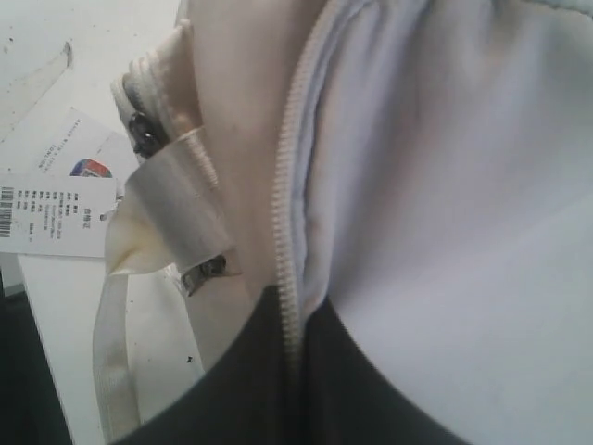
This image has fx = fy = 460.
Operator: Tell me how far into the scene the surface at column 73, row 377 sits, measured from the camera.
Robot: 0.266 m
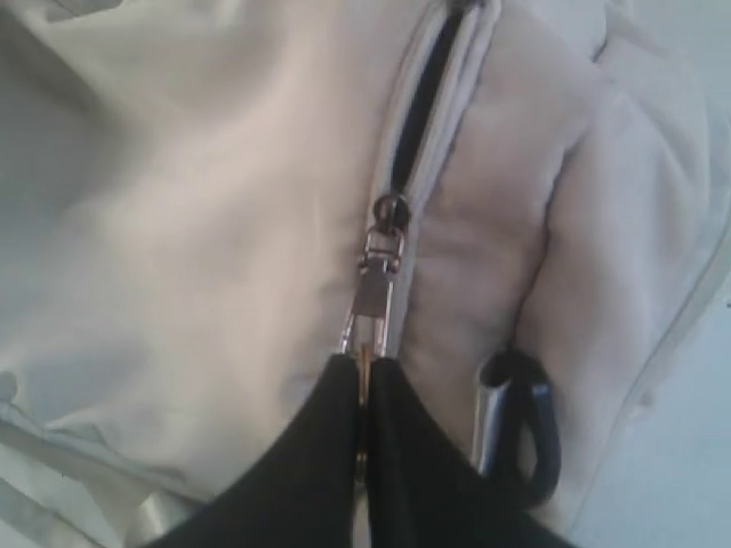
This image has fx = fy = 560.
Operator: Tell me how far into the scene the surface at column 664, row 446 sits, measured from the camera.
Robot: 0.282 m
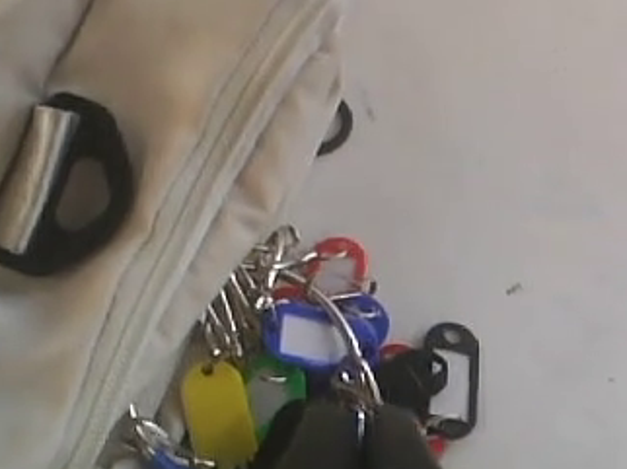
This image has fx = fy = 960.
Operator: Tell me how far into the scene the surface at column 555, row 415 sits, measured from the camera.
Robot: 0.355 m
